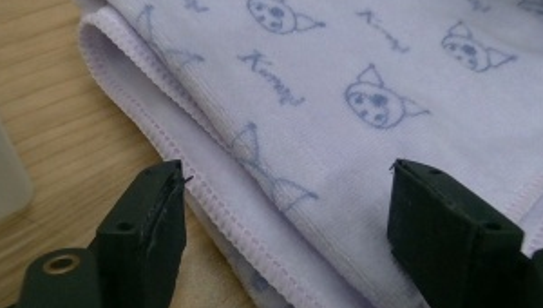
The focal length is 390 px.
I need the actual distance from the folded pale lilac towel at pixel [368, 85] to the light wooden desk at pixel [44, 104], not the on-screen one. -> 0.118 m
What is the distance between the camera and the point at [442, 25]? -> 0.172 m
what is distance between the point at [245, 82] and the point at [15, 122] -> 0.084 m
